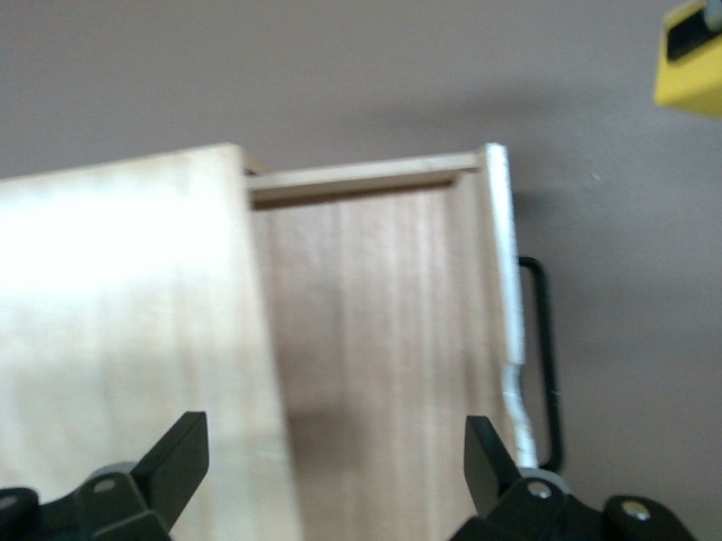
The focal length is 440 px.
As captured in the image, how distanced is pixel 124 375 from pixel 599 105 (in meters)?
0.488

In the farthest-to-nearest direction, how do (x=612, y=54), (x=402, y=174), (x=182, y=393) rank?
(x=612, y=54) → (x=402, y=174) → (x=182, y=393)

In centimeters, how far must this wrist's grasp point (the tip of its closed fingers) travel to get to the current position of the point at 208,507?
14.8

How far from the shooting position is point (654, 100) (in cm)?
44.3

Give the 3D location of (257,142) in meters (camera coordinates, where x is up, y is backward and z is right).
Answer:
(0.141, -0.461, -0.113)

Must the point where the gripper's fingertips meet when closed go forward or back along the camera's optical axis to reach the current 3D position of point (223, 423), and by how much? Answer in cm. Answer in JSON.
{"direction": "forward", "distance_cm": 9.3}

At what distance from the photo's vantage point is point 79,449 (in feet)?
0.858

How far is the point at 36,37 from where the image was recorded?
1.529ft

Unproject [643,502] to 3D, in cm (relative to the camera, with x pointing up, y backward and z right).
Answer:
(-5.1, -9.7, 6.2)

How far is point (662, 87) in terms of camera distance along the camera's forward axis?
24.1 cm

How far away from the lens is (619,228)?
1.475ft

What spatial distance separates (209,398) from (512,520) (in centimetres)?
20.6

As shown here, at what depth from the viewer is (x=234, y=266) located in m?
0.254

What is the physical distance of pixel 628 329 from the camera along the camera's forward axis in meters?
0.453

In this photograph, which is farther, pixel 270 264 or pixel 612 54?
pixel 612 54

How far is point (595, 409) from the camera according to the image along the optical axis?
0.458 meters

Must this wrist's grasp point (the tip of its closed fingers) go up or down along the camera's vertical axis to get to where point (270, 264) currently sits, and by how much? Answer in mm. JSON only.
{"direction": "up", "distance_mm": 70}

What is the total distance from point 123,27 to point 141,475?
51.1 cm

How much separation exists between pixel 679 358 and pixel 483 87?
0.349 meters

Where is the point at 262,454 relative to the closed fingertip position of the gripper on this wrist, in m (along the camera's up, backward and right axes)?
(-0.044, -0.093, -0.050)

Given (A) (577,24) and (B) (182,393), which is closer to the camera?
(B) (182,393)

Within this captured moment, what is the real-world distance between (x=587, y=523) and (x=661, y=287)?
0.437m

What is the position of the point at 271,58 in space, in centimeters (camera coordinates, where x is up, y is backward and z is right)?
(22.9, -45.7, -9.8)

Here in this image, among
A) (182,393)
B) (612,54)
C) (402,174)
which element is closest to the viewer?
(182,393)

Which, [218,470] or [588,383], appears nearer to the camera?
[218,470]

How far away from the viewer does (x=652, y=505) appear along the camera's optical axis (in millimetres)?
95

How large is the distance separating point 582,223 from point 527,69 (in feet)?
0.556
